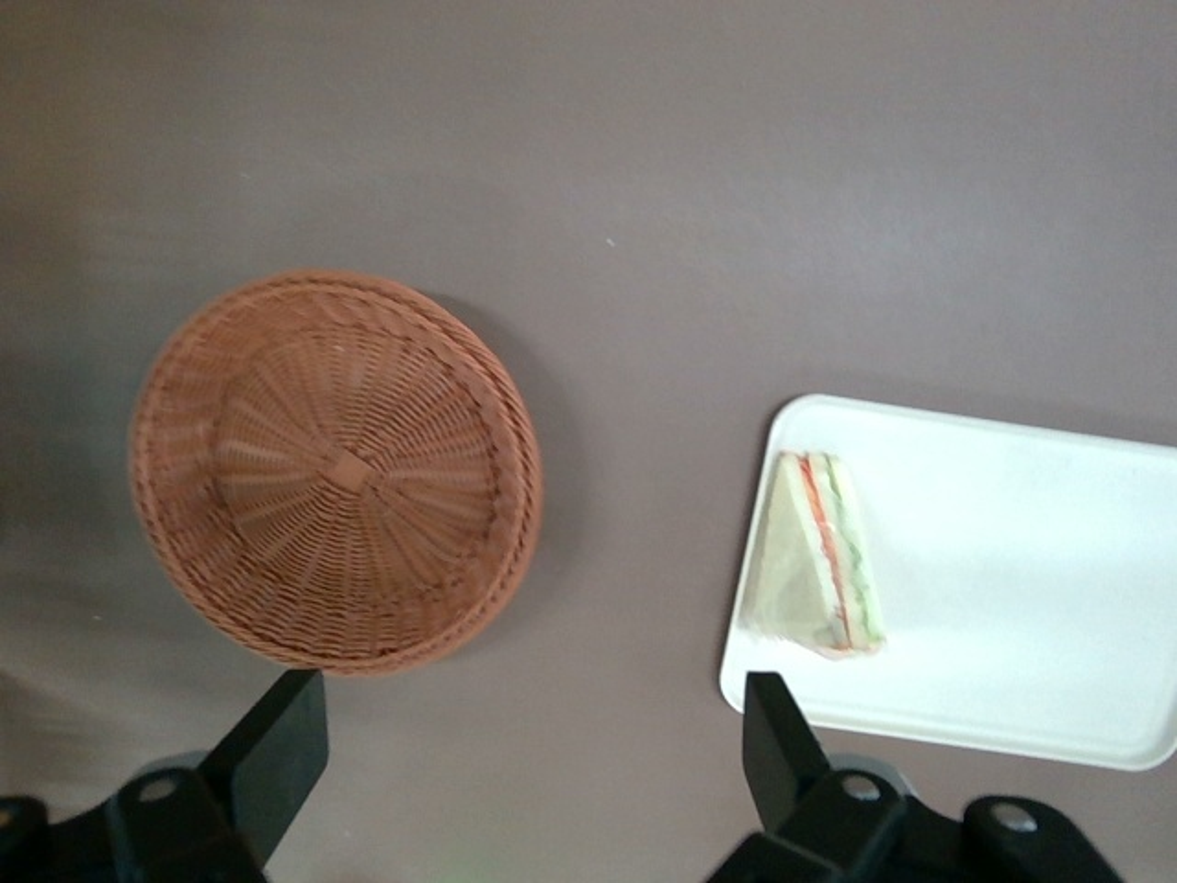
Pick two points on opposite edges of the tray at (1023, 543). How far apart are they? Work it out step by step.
True span ~ 26.7 cm
Edge pixels: (943, 742), (990, 421)
Span in the image = sqrt((990 - 943)**2 + (742 - 421)**2) = 324 px
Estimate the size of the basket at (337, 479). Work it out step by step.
True span ~ 29.0 cm
Edge pixels: (131, 472), (539, 472)
Span in the image = 539 - 131 = 408 px
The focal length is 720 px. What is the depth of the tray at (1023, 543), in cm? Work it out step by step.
Distance from the camera = focal length * true span / span in the image = 720 * 26.7 / 324 = 59.3 cm
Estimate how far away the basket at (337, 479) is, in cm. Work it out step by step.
Distance from the camera = focal length * true span / span in the image = 720 * 29.0 / 408 = 51.2 cm
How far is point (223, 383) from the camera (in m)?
0.52
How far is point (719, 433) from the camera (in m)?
0.54
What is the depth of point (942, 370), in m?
0.52
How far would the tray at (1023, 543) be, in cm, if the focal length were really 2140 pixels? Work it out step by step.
Distance from the camera = focal length * true span / span in the image = 2140 * 26.7 / 324 = 176.4 cm
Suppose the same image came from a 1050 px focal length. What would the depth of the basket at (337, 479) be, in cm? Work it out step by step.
Distance from the camera = focal length * true span / span in the image = 1050 * 29.0 / 408 = 74.6 cm
